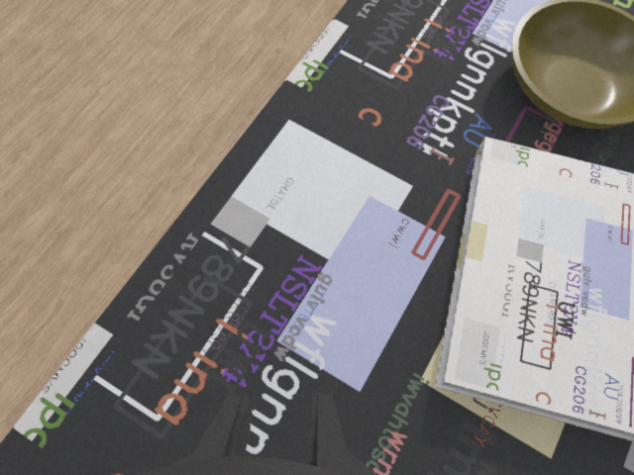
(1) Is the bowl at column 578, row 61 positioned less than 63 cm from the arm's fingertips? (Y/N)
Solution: Y.
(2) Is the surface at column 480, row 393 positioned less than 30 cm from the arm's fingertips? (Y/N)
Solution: Y.
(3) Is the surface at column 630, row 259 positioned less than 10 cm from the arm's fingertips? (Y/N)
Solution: N.
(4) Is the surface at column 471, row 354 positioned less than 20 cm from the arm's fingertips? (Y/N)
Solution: Y.
